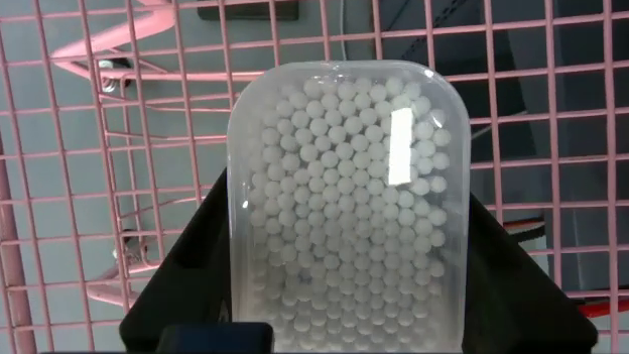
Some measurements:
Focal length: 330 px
What's the range from the camera to the surface at (592, 33)? Answer: 9.9in
how far away is the surface at (537, 101) from the surface at (575, 80) Answer: 1.0in
Find the depth of the surface at (569, 86). Answer: 9.8in
Where along the depth axis is the surface at (575, 80), counting from the camera? Answer: 9.8in
Estimate the distance that separates the surface at (592, 33) and the surface at (569, 86). Answer: 1.7in
